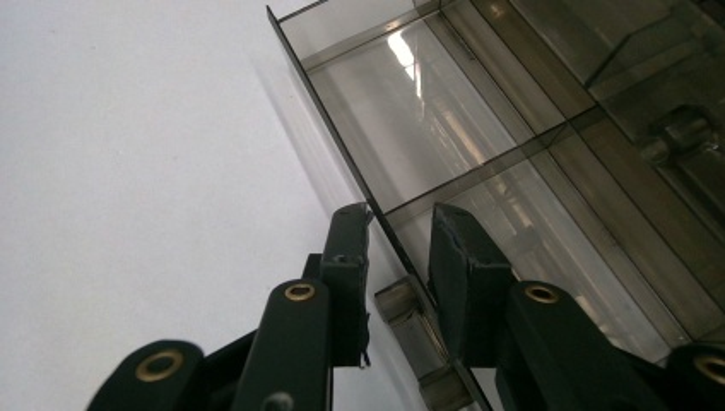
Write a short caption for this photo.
Black gripper at the edge of a clear, smoky plastic container

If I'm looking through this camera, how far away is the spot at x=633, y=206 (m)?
0.122 m

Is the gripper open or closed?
It's open.

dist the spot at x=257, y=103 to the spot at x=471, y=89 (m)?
0.083 m

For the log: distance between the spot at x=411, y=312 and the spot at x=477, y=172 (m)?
0.054 m

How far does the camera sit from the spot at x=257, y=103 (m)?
0.146 m

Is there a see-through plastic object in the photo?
Yes, there is a smoky, see-through plastic object with dividers.

